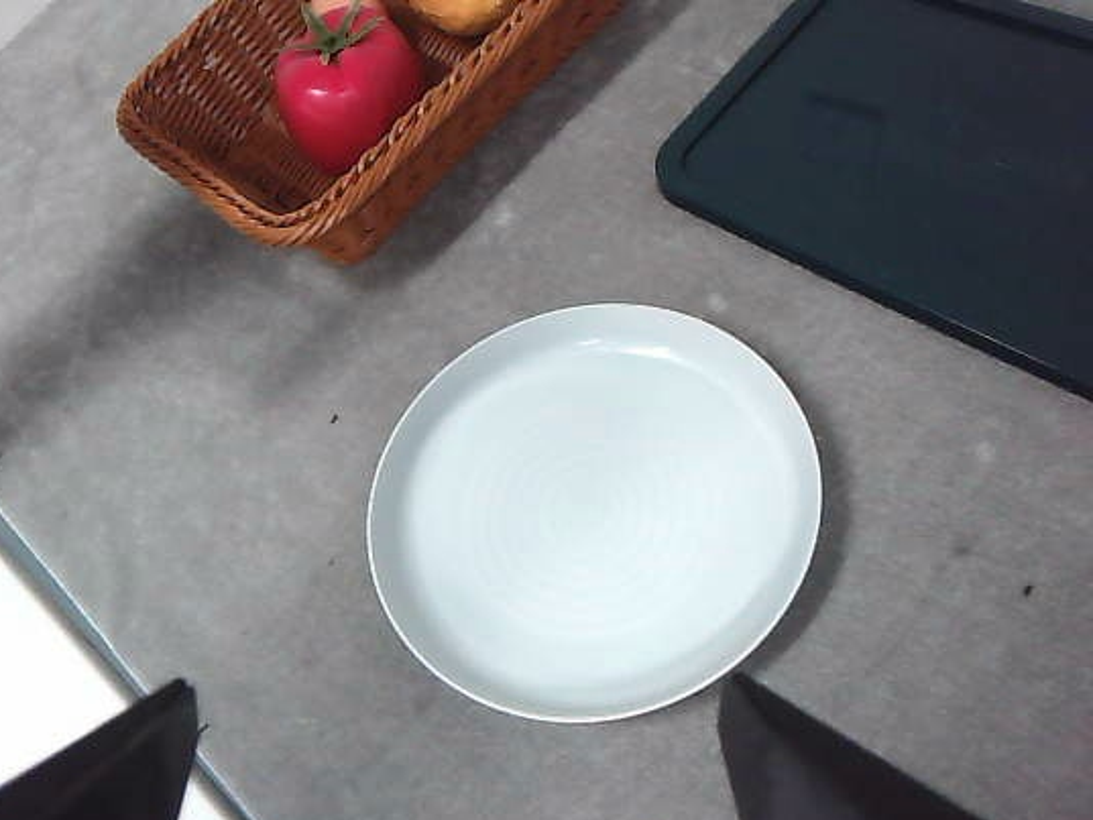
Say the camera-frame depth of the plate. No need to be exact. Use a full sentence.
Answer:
In camera coordinates, the plate has a depth of 38 cm.
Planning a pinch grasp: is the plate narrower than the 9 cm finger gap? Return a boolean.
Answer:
false
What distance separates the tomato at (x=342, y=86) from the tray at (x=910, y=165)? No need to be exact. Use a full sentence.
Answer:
The real-world distance between the tomato and the tray is approximately 27 cm.
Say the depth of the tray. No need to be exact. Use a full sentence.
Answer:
From where the picture was taken, the tray is about 40 cm away.
